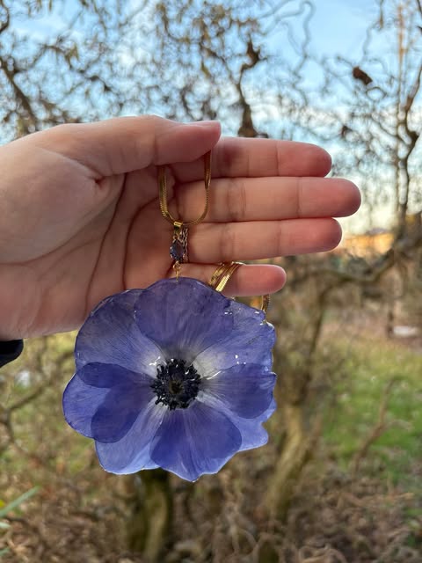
[request] What width must the gripper clear to close on the jewelry at pixel (x=174, y=370), in centimetres? Answer in JSON.
[reply] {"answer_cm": 8.2}
[request] What's the distance to the jewelry at pixel (x=174, y=370) from the camera position, in centimetres? Answer in JSON.
[reply] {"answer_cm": 34.3}
